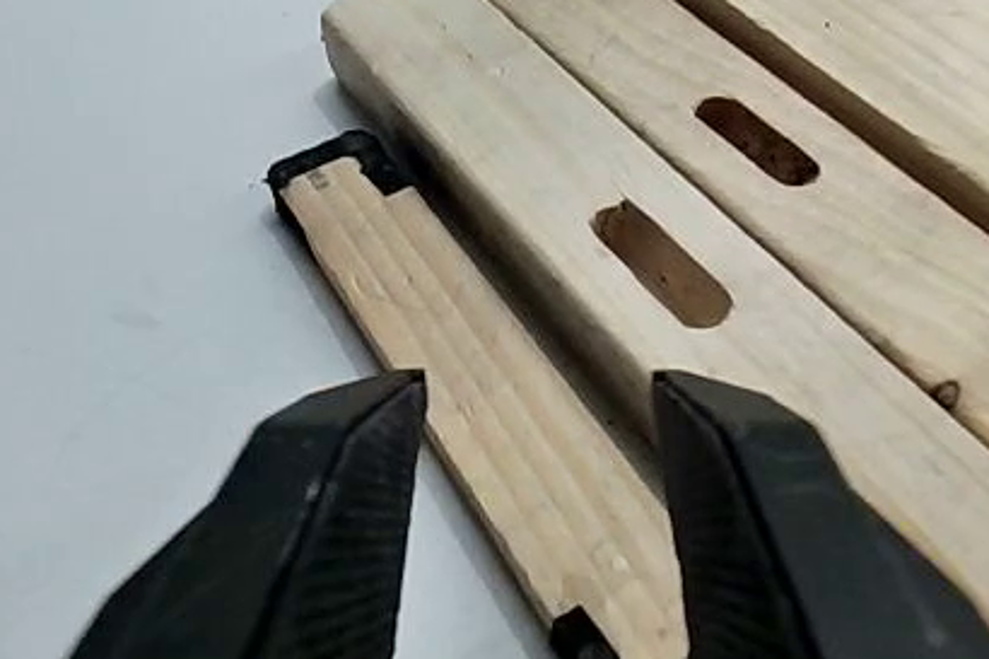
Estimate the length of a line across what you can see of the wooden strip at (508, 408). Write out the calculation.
True span ≈ 2.6 cm
Endpoints: (440, 452), (560, 376)
Span in the image = √((560 − 440)² + (452 − 376)²) = 142 px
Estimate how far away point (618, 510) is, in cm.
12.0
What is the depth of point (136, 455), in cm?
13.4
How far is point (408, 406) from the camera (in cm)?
8.9
